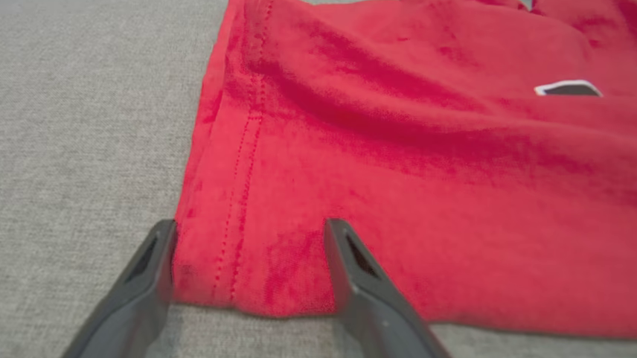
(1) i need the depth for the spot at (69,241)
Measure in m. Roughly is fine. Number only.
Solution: 0.10
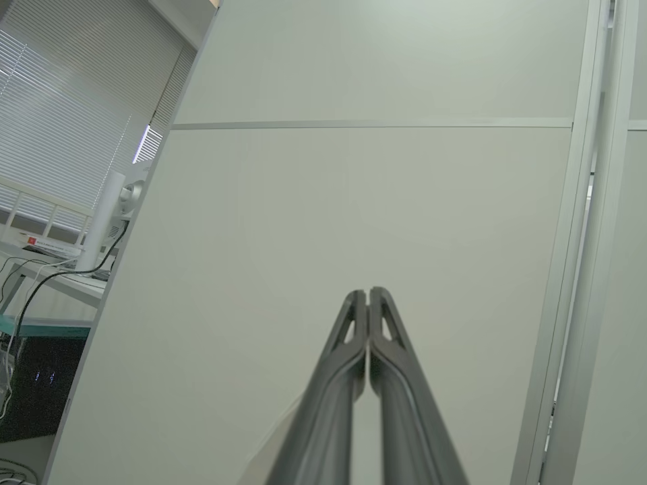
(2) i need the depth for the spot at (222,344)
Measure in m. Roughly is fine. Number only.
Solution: 0.64
